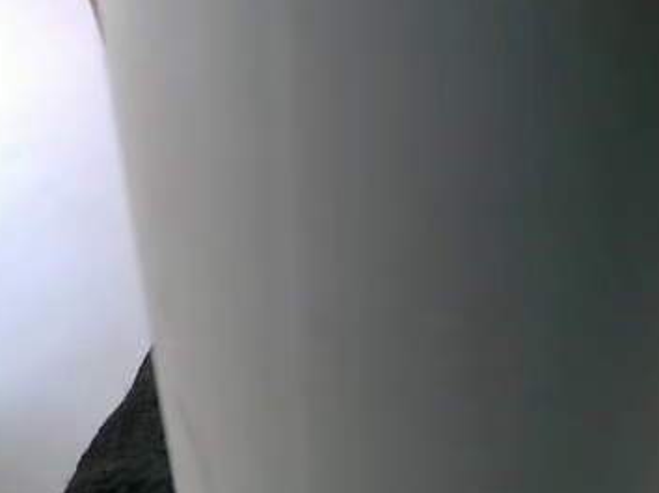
From where the picture was taken, the surface at x=501, y=38 is about 4.1 centimetres away.
The depth at the surface at x=442, y=486 is 5.3 centimetres.
The estimated distance from the surface at x=514, y=274 to the surface at x=501, y=38 is 1.4 centimetres.
The distance from the camera to the surface at x=376, y=34 comes out to 4.2 centimetres.
The distance of the surface at x=442, y=486 from the surface at x=538, y=60 is about 2.9 centimetres.
Looking through the camera, the surface at x=514, y=274 is about 4.6 centimetres away.
